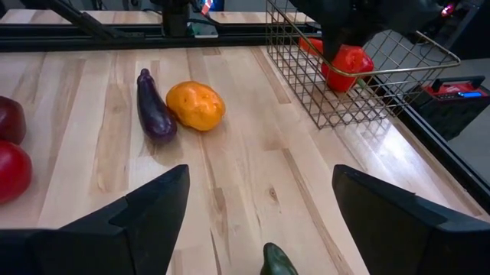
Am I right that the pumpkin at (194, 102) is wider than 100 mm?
Nope
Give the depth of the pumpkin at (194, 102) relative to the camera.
Approximately 337 mm.
